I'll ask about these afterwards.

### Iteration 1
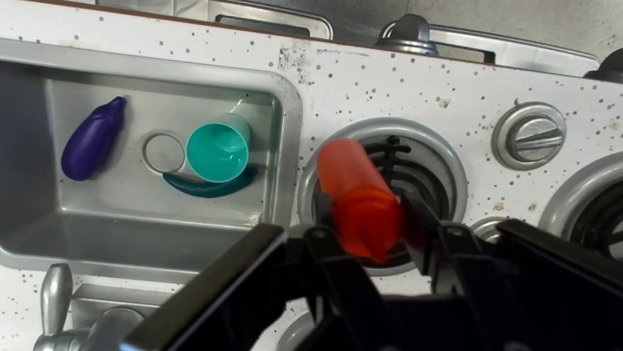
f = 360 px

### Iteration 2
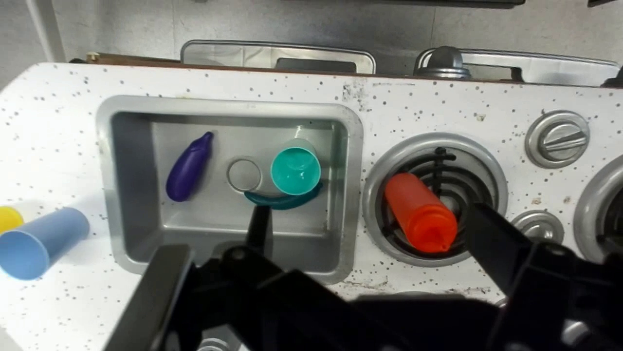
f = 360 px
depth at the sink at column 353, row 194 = 14 inches
